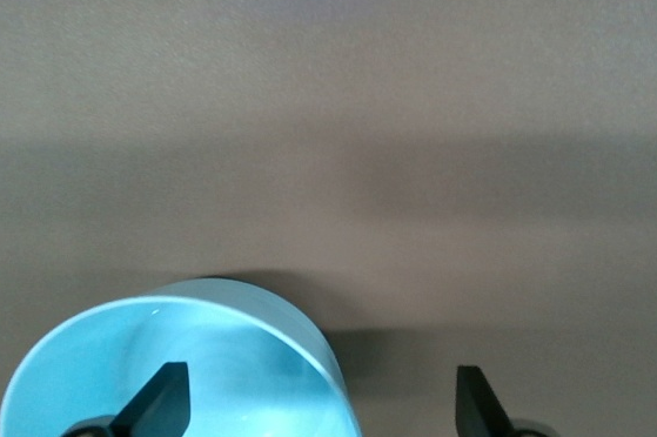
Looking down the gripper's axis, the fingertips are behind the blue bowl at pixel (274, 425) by 25 mm.
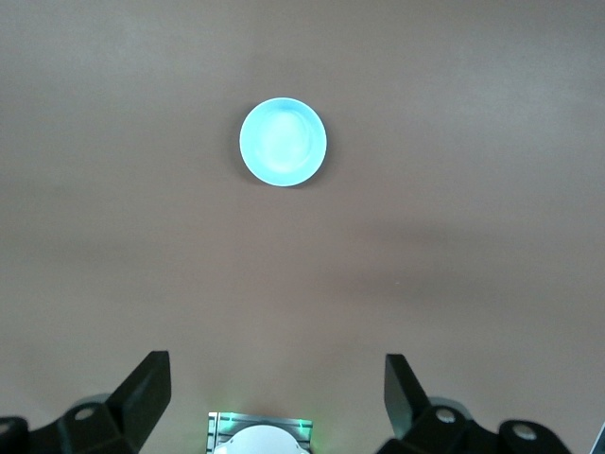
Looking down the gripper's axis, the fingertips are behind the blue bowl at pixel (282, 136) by 402 mm.
